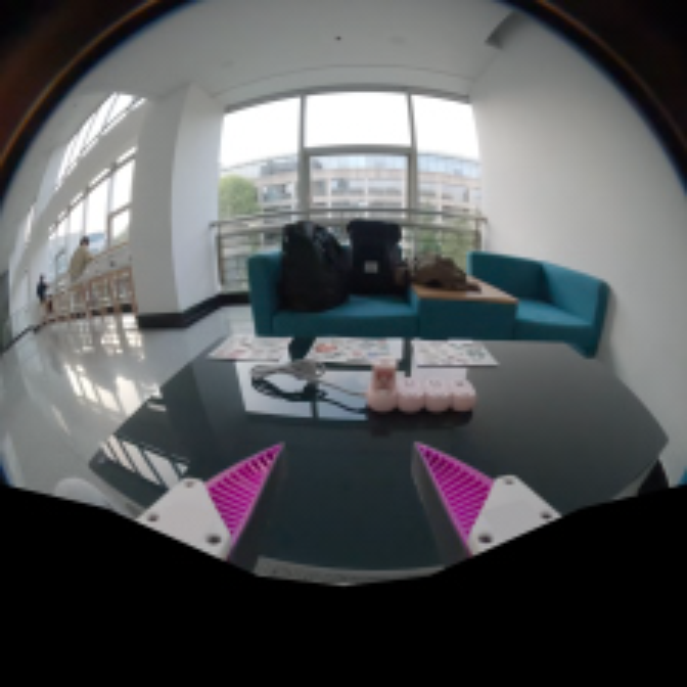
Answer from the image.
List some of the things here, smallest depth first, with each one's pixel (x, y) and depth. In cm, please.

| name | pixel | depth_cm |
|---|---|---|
| pink power strip | [387, 391] | 43.7 |
| printed paper sheet | [440, 354] | 64.4 |
| printed paper sheet | [351, 351] | 67.6 |
| printed paper sheet | [249, 348] | 71.0 |
| black backpack | [314, 262] | 105.8 |
| teal sofa | [384, 314] | 107.5 |
| brown bag | [433, 271] | 107.5 |
| teal sofa | [556, 302] | 131.1 |
| black backpack | [375, 243] | 139.4 |

